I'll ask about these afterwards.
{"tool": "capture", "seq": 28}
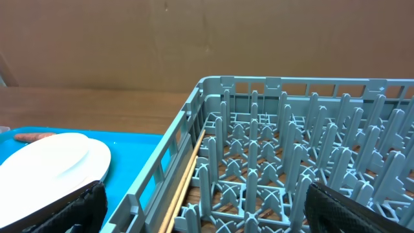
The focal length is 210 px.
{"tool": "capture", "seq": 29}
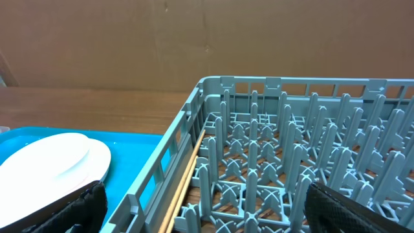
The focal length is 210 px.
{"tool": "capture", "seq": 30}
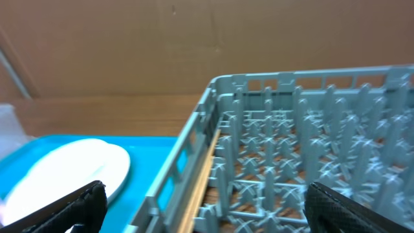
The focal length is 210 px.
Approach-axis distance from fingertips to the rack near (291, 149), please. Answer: Around 23.2 centimeters forward.
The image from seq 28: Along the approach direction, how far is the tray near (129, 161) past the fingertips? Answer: That'd be 23.8 centimeters.
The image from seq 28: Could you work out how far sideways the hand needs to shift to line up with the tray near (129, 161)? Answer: 13.8 centimeters left, more or less.
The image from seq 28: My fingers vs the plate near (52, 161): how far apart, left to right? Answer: 23.3 centimeters left to line up with the plate near (52, 161).
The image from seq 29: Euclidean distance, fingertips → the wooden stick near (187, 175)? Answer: roughly 22.8 centimeters
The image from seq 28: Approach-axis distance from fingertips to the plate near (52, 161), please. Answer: Close to 18.4 centimeters.
